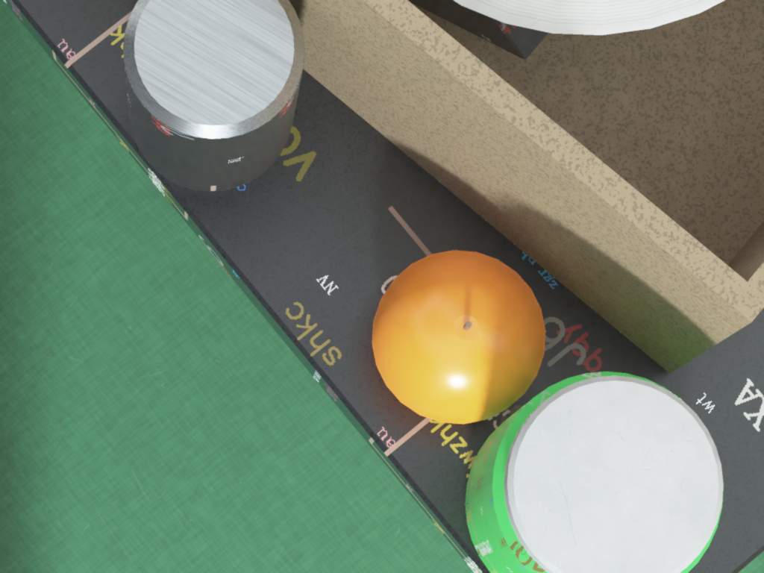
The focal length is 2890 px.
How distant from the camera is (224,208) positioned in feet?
3.82

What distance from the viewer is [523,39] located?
3.609 feet

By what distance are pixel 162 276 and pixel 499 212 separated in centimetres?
84.1

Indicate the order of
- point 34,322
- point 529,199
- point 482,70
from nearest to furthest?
1. point 482,70
2. point 529,199
3. point 34,322

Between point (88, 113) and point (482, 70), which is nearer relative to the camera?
point (482, 70)

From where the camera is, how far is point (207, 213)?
116.4 cm

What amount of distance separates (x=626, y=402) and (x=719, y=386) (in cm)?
14.2

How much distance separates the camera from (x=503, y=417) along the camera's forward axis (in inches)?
45.72

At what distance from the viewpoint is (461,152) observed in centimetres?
109.9

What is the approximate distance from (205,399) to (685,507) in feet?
3.10

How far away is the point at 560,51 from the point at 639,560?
24.6cm

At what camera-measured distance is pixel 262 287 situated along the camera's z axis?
1.16 meters

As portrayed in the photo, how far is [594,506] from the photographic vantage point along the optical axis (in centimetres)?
103.0

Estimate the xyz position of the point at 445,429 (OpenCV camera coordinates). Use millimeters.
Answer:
(26, 57, 1159)

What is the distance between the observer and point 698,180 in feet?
3.86

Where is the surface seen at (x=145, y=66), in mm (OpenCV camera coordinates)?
(-86, -80, 1047)

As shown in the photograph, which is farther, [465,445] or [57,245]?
[57,245]
